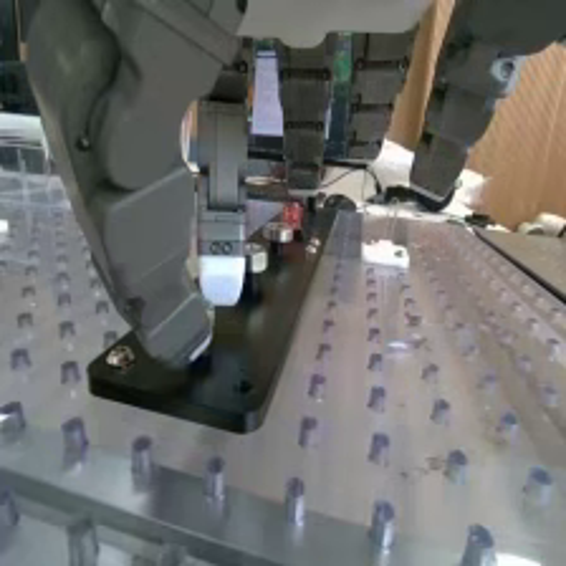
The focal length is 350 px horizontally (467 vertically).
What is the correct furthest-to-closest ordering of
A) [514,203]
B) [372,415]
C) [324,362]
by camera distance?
[514,203], [324,362], [372,415]

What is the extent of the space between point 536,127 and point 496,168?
0.31 m

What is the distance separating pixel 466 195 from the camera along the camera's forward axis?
1144mm

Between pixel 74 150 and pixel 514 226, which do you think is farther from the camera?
pixel 514 226

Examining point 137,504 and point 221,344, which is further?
point 221,344

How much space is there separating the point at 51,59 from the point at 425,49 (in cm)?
290.5

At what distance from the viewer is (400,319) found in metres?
0.21

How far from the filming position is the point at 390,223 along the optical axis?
1.501ft

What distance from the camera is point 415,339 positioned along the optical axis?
0.608ft

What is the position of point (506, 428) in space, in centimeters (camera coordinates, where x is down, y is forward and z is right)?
(4.2, 13.0, 8.3)

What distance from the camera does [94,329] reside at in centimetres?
17.0

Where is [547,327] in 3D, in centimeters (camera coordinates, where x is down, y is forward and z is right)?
(2.1, 21.2, 16.1)

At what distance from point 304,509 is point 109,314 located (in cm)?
13.8

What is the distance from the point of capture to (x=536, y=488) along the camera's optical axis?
0.11 meters

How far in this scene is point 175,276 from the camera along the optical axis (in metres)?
0.09

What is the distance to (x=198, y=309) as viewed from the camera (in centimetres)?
10.3

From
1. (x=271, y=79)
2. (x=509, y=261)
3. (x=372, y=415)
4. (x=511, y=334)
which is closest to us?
(x=372, y=415)

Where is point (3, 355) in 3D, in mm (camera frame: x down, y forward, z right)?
(24, 147, -121)

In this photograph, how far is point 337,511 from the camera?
0.10 metres

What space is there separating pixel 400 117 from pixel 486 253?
8.366 ft

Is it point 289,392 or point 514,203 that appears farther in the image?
point 514,203

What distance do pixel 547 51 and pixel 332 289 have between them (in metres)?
2.87

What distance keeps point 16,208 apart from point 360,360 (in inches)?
15.85
